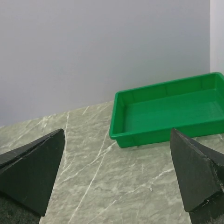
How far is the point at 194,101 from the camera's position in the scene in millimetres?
610

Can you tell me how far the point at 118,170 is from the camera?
0.483 meters

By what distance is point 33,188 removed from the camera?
0.103m

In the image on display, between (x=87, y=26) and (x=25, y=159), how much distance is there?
61.5 centimetres

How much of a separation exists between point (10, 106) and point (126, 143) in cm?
58.4

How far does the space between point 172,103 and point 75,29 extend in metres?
0.421

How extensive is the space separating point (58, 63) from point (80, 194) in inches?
18.72

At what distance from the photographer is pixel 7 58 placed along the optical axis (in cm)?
70.1

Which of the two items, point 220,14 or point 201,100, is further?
point 201,100

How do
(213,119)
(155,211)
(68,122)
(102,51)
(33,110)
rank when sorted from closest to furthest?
1. (155,211)
2. (213,119)
3. (102,51)
4. (68,122)
5. (33,110)

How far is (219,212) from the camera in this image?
2.80 inches

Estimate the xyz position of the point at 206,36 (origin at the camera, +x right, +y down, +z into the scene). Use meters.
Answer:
(0.328, -0.264, 0.614)

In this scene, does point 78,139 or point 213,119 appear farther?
point 78,139

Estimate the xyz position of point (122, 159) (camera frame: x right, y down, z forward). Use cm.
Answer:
(2.9, 13.1, 50.7)

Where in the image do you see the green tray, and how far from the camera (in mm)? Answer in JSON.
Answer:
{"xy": [179, 109], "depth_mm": 597}

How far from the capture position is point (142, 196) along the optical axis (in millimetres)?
404

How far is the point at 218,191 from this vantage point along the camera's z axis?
0.070 metres

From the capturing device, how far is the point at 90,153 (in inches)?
22.14
